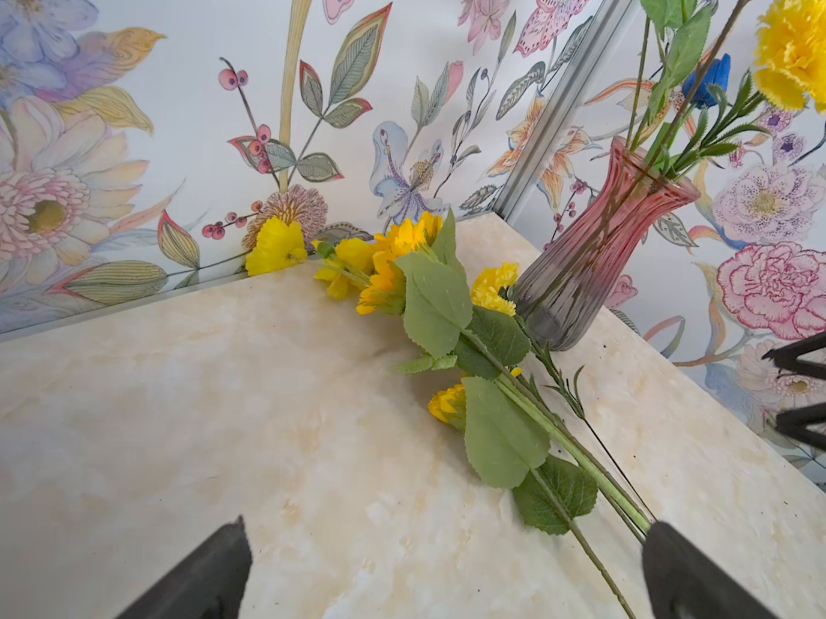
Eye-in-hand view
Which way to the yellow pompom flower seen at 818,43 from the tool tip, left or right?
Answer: right
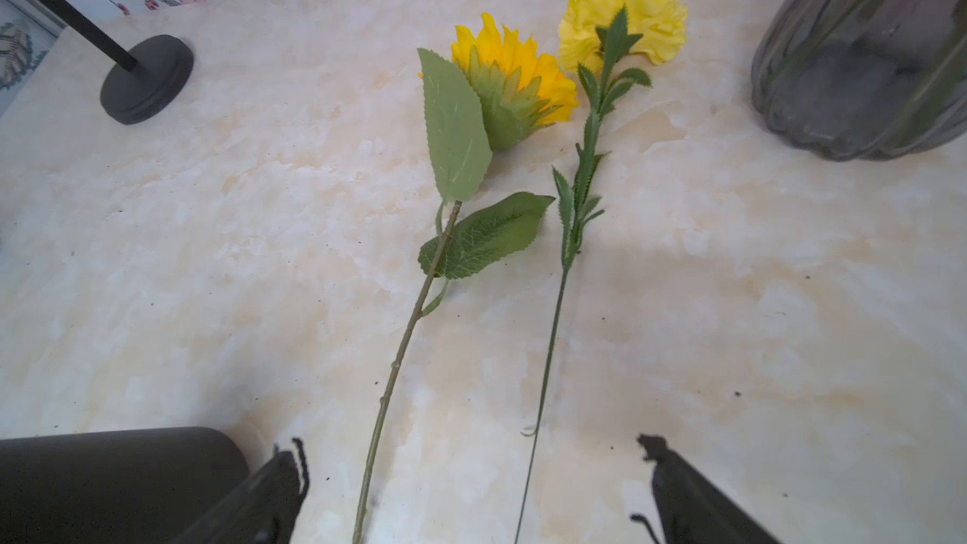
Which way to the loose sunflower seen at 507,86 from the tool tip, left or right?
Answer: right
